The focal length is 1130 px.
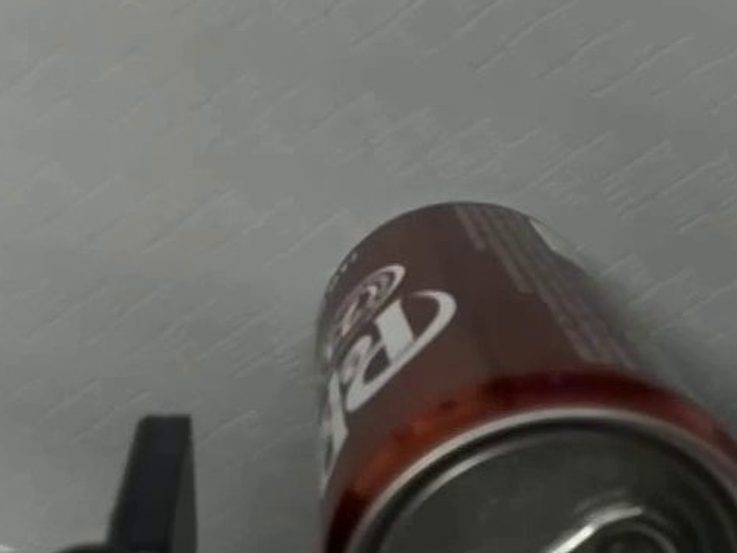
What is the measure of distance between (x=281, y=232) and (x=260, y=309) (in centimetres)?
1.7

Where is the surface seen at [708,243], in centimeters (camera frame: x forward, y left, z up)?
(23.2, -6.8, 0.6)

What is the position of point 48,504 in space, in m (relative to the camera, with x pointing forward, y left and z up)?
(0.241, 0.070, -0.050)

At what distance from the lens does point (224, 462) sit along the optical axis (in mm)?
241

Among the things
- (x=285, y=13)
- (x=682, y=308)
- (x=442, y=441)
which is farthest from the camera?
(x=682, y=308)

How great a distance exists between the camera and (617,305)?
0.235 m

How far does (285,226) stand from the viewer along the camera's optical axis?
0.227m

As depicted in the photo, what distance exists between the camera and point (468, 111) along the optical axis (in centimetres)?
22.3

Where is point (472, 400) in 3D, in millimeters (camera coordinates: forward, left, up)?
(134, -12, -15)

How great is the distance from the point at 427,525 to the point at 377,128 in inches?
4.25

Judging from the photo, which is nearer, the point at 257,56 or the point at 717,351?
the point at 257,56

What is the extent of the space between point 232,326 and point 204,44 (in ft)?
0.188

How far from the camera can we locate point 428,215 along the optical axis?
217 mm

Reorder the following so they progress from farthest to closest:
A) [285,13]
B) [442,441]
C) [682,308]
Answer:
[682,308]
[285,13]
[442,441]

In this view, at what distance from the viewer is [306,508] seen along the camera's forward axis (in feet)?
0.802

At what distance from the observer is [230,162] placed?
0.223 m

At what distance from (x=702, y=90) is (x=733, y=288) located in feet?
0.135

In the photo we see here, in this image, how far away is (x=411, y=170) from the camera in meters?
0.225

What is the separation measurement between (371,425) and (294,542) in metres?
0.111

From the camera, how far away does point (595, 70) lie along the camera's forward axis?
0.222 m

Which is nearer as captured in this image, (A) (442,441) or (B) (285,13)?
(A) (442,441)
